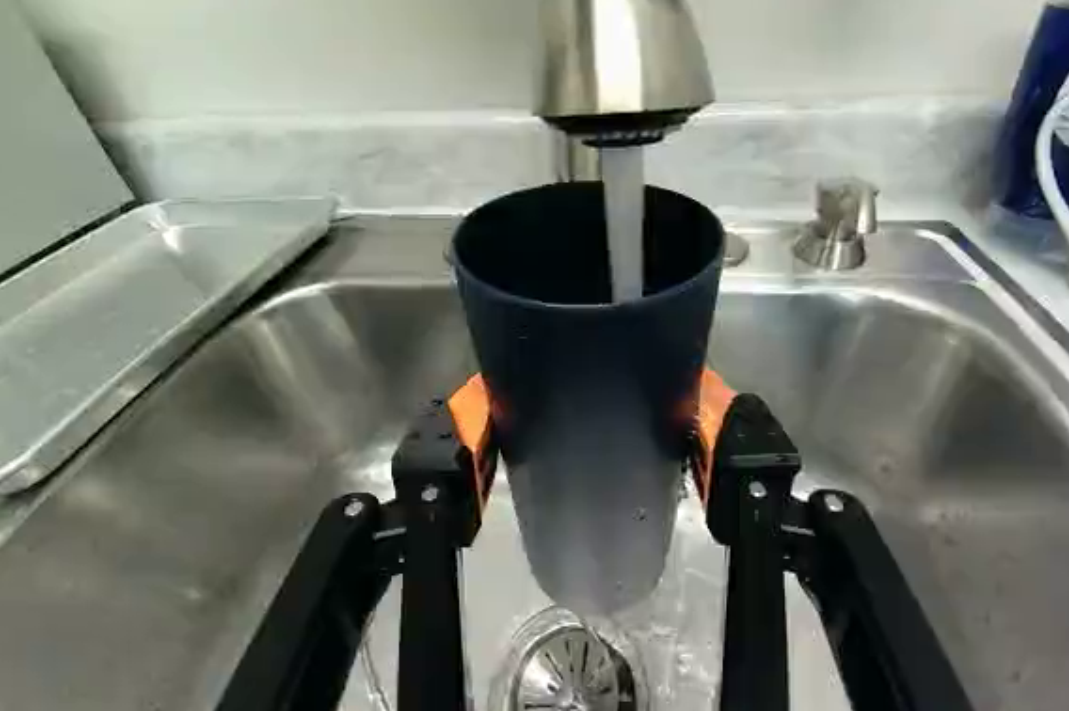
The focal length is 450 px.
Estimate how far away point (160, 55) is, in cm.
43.5
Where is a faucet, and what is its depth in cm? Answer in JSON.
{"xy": [620, 34], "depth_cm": 11.7}
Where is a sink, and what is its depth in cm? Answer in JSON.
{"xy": [968, 486], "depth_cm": 29.4}
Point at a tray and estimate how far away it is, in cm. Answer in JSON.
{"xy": [142, 316], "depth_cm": 35.8}
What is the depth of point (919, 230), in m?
0.383
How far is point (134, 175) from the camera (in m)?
0.484
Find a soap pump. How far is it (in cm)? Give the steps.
Pixel: (836, 224)
Edge pixels: (823, 269), (856, 179)
Span in the image = √((856 - 823)² + (269 - 179)²) = 96 px
Real span ≈ 6.9 cm
Distance = focal length · real span / span in the image = 450 · 6.9 / 96 = 32.3 cm
